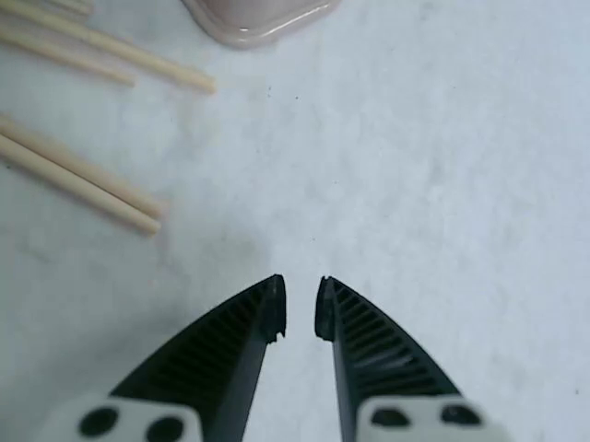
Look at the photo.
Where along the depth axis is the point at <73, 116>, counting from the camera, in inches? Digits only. 5.3
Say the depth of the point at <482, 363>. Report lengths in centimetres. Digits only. 16.7
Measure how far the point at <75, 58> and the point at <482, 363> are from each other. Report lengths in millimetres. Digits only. 186
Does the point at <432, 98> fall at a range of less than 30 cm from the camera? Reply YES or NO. YES
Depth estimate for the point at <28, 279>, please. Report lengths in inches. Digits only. 4.8
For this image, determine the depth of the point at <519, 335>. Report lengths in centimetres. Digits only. 17.6
